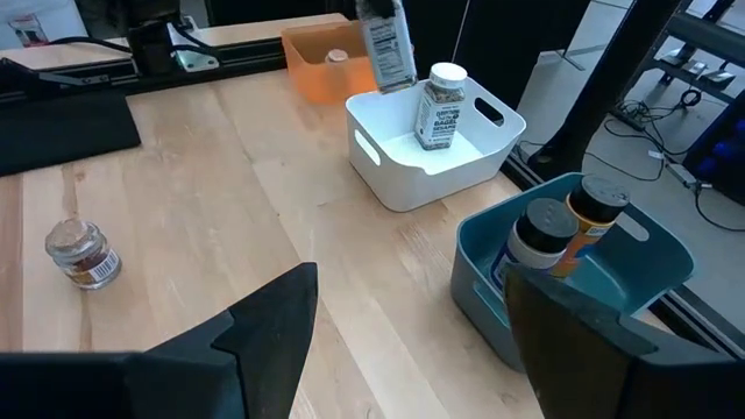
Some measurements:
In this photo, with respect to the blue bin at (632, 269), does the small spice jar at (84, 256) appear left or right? Left
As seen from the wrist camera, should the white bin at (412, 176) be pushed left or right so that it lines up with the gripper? Left
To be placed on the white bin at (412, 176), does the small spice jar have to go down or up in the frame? Up
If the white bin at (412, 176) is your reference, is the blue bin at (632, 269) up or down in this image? Down
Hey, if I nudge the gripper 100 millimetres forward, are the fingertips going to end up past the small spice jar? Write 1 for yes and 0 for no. 0
